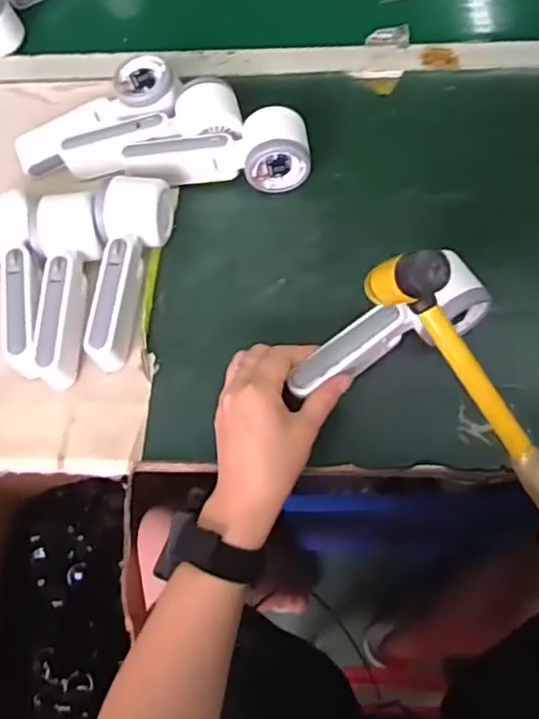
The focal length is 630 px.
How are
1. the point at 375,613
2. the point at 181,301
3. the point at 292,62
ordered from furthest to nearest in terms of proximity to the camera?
1. the point at 375,613
2. the point at 292,62
3. the point at 181,301

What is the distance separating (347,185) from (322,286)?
11.6 cm

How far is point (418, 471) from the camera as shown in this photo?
45.7 cm

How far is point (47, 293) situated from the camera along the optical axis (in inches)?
19.27

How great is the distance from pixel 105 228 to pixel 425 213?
0.924 ft

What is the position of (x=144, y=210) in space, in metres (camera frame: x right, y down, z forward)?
(-0.103, -0.123, 0.510)

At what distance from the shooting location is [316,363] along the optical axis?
446 millimetres

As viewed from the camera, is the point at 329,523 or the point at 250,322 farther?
the point at 329,523

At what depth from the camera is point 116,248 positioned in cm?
49.6

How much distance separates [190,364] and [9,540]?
654 mm

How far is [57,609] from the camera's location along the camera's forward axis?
0.968 m

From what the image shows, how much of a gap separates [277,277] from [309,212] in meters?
0.076

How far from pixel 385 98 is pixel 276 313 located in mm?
260

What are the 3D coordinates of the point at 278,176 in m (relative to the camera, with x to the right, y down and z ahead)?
(0.008, -0.163, 0.552)

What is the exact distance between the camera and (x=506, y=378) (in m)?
0.474

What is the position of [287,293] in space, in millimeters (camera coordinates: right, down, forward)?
(15, -56, 523)

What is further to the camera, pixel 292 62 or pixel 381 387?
pixel 292 62

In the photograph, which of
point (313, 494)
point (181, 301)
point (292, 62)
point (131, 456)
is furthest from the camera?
point (313, 494)

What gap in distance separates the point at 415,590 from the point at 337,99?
770 mm

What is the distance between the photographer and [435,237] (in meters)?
0.556

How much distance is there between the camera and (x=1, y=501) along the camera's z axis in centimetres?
95.0

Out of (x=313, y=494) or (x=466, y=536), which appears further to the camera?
(x=466, y=536)

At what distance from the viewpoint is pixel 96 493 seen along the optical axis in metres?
1.011
